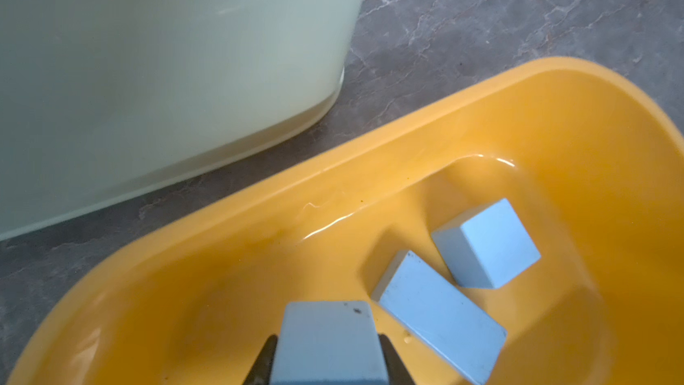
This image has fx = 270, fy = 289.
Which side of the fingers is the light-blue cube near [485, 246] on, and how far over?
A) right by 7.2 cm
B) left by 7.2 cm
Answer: A)
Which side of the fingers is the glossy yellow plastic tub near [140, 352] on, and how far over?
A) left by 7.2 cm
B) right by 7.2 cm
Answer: A)
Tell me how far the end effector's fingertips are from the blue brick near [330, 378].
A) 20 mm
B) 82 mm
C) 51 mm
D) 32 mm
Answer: D)
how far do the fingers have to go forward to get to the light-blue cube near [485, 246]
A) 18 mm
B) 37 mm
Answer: B)
